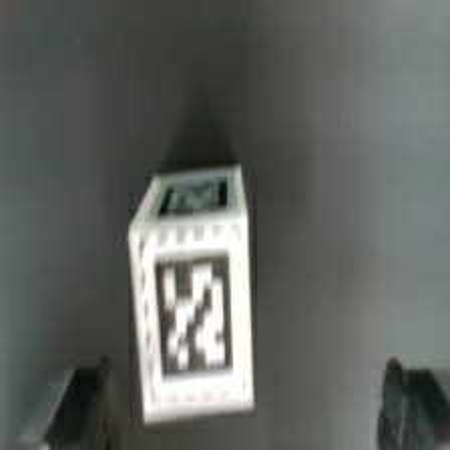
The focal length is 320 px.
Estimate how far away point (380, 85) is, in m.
0.11
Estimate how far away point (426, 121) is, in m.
0.11
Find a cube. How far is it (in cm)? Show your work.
Location: (187, 236)
Edges: (133, 299), (247, 290)
Size in pixels = √((247 - 133)² + (299 - 290)²) = 114 px
True size ≈ 3.1 cm
Distance from the camera = focal length · true size / size in pixels = 320 · 3.1 / 114 = 8.7 cm
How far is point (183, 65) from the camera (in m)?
0.10
